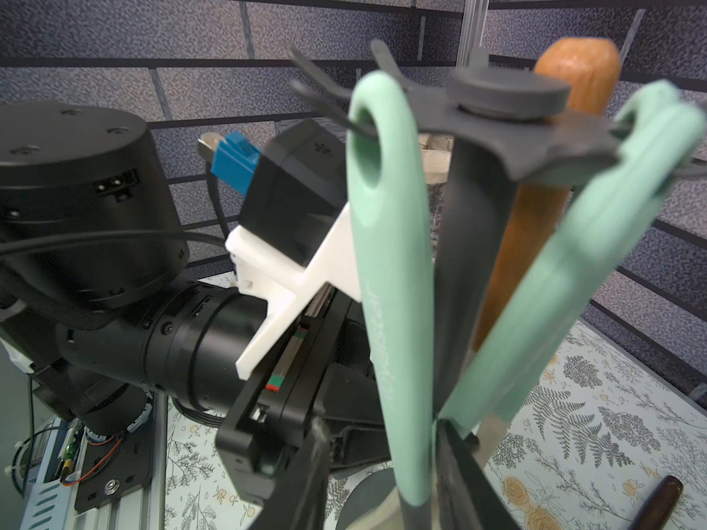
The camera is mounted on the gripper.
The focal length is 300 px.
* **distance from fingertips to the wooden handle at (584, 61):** 11.6 cm
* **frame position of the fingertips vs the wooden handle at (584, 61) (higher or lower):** lower
